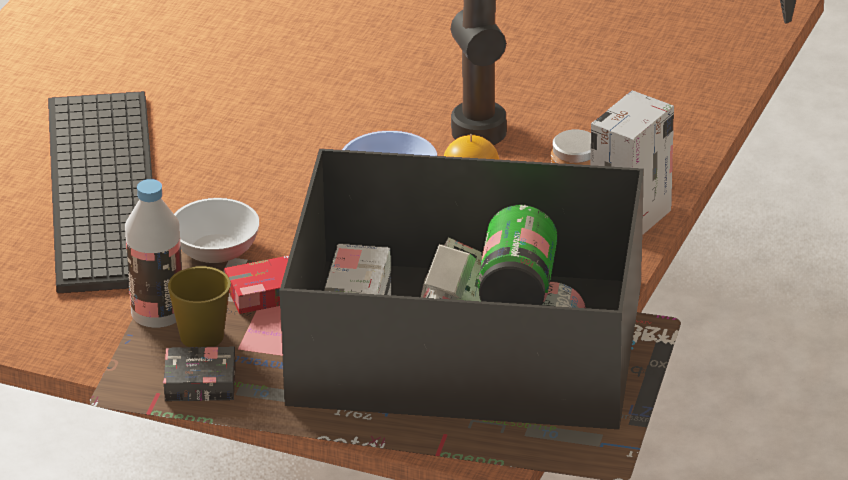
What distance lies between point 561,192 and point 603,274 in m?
0.131

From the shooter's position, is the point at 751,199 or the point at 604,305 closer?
the point at 604,305

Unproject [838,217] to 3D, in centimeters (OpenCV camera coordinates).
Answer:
(66.9, -3.6, 612.9)

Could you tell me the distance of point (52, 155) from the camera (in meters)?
4.945

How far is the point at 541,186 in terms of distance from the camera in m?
4.652

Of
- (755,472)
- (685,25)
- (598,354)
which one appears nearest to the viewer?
(598,354)

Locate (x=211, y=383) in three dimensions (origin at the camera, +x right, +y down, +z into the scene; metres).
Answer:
(-0.253, 0.171, 4.518)

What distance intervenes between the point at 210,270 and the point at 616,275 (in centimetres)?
50.7

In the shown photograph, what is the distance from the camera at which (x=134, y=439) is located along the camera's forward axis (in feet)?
18.628

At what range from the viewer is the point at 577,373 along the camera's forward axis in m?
4.438

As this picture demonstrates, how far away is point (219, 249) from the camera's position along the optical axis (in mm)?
4719

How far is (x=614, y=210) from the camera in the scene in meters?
4.658

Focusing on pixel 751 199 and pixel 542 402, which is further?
pixel 751 199

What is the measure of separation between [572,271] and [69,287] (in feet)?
2.049

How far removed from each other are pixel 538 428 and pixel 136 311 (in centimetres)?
53.5

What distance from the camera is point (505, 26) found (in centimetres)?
521.7

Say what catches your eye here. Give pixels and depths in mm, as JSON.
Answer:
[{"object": "block", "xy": [450, 271], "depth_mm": 4541}, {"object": "keyboard", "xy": [95, 185], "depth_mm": 4881}]

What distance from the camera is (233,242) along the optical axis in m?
4.795
